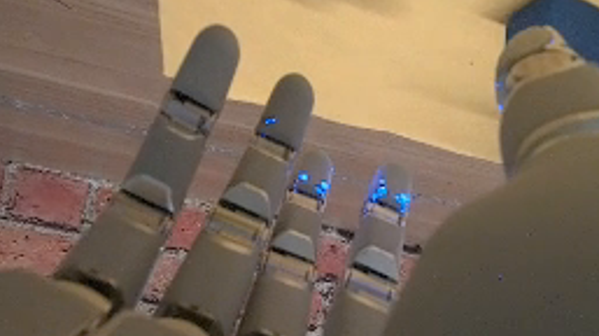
which is deeper the point at (441, 155) or the point at (350, 57)
The point at (441, 155)
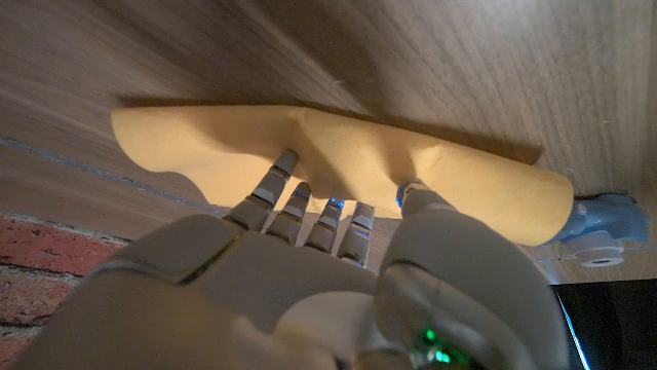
which is deeper the point at (582, 119) or the point at (66, 30)
The point at (582, 119)
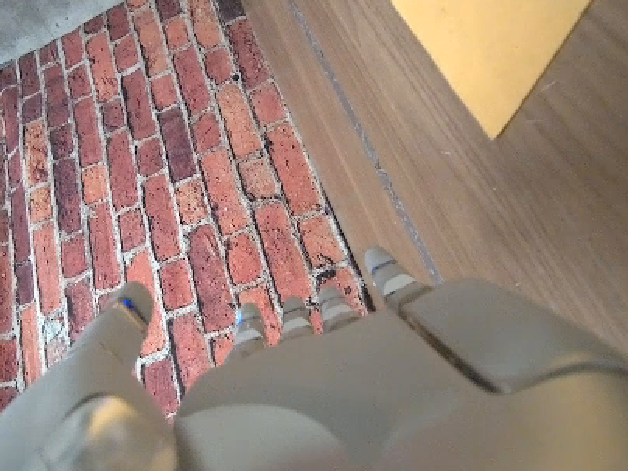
which is deeper the point at (580, 24) or the point at (230, 171)
The point at (230, 171)
